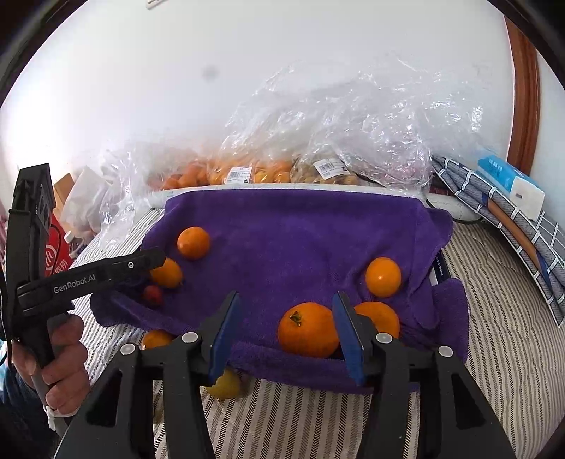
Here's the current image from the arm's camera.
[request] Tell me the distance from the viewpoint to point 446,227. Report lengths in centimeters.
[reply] 20.9 cm.
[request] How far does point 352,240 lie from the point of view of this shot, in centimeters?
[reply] Approximately 22.9 cm.
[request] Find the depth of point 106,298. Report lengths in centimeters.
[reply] About 16.4 cm.
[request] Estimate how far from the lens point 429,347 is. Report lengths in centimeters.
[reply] Its depth is about 12.4 cm.
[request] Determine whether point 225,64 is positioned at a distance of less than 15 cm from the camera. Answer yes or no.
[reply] No.
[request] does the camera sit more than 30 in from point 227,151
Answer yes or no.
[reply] No.
